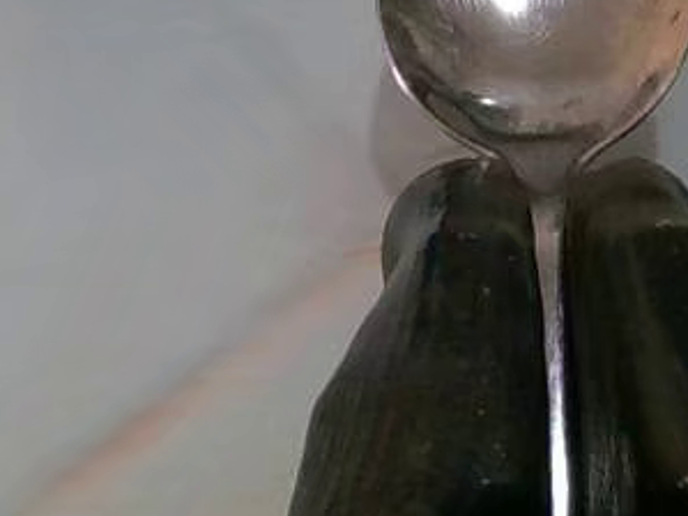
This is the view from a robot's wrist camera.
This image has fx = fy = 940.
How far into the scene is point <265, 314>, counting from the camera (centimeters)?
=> approximately 11.7 cm
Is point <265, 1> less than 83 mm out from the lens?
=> no
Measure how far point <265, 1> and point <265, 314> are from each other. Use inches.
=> approximately 2.7 in
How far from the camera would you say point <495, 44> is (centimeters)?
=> approximately 10.9 cm
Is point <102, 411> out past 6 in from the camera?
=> no
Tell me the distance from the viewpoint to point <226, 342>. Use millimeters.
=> approximately 116 mm
